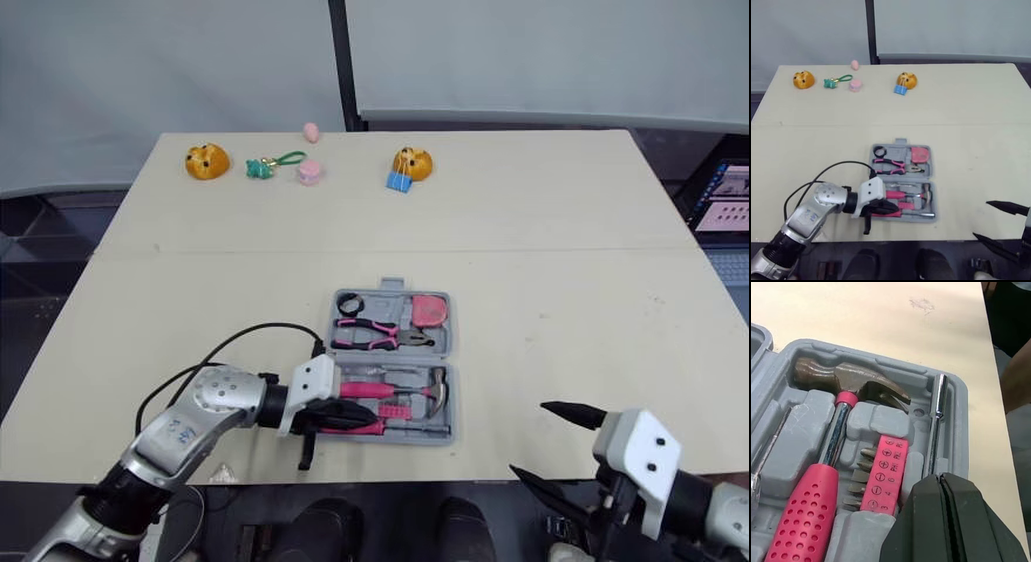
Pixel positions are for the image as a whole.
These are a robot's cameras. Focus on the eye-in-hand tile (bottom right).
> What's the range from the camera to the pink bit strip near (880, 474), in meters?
Approximately 0.140 m.
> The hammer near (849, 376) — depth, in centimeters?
Around 17.4 cm.
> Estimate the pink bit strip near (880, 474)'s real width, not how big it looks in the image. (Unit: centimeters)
My estimate is 1.6 cm.
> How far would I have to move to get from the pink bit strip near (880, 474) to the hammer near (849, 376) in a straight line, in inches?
Close to 2.8 in.
